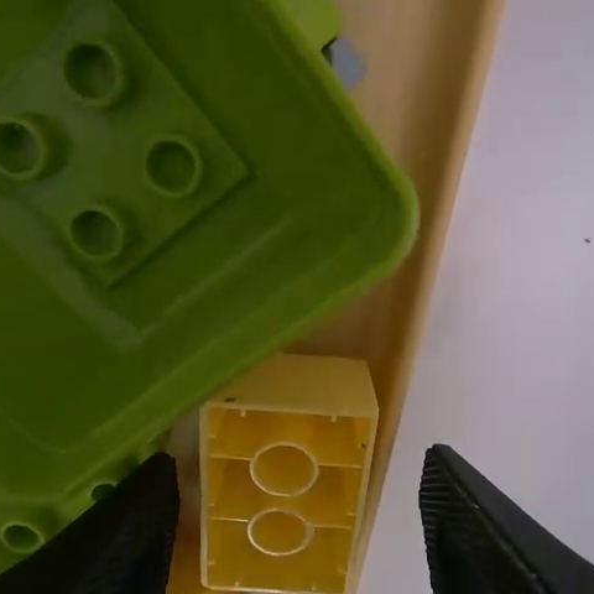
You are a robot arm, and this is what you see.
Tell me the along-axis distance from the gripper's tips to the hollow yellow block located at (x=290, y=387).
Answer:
0.6 centimeters
